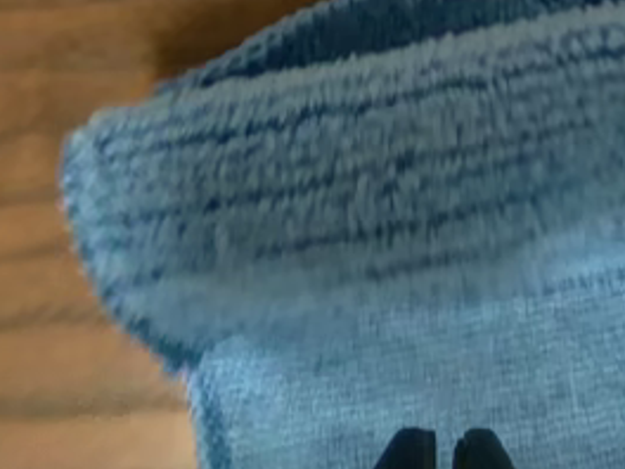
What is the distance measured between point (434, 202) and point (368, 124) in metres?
0.013

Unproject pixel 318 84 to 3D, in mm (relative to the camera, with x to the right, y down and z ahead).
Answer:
(1, -19, 98)

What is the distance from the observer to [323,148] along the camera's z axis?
0.097 m

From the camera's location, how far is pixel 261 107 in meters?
0.098

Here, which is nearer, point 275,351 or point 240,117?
point 240,117

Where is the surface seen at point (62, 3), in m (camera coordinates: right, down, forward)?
(-0.041, -0.039, 0.134)

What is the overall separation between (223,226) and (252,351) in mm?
35

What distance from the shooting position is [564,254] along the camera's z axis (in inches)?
4.10

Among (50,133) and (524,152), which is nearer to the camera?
(524,152)

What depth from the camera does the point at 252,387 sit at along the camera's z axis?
0.134 m

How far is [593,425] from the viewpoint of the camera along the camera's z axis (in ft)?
0.401

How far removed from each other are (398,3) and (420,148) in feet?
0.094

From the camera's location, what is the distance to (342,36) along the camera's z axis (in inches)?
4.50

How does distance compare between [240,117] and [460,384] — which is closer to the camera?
[240,117]

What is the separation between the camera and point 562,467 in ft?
0.410

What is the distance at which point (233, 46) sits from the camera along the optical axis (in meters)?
0.130

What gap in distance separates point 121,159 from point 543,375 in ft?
0.238

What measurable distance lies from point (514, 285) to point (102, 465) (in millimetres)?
84

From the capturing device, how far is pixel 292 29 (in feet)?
0.377

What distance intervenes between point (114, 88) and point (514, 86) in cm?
7.1

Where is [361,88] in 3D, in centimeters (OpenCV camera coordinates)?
(0.6, -1.8, 9.7)
